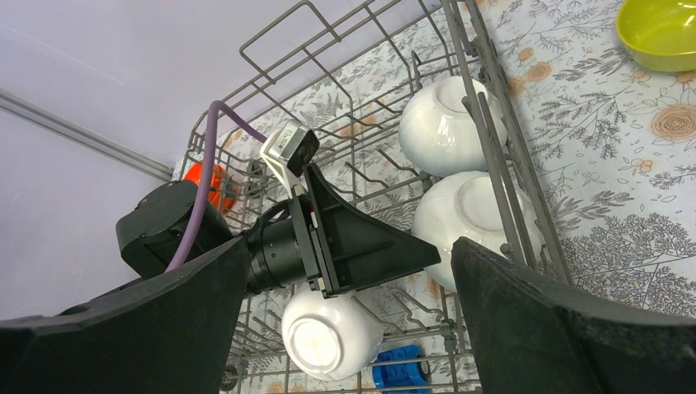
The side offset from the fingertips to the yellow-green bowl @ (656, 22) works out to 0.32 metres right.
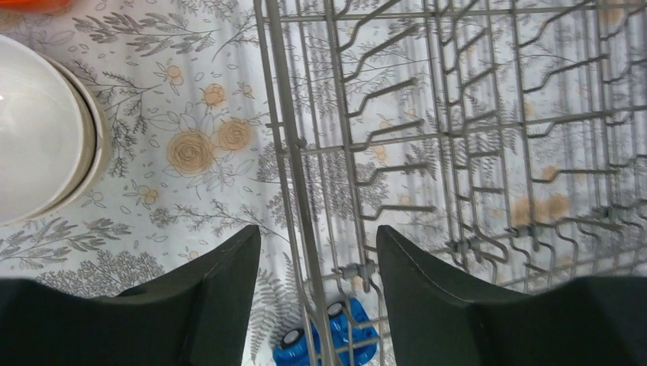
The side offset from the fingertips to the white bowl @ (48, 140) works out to 0.20 metres left.
